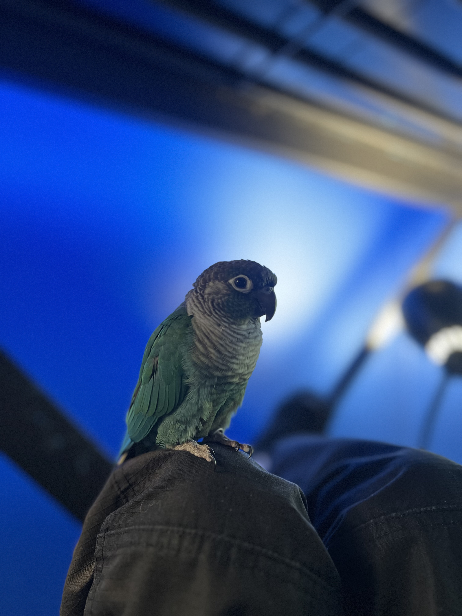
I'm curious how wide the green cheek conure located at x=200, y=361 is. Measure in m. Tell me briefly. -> Probably around 0.073 m.
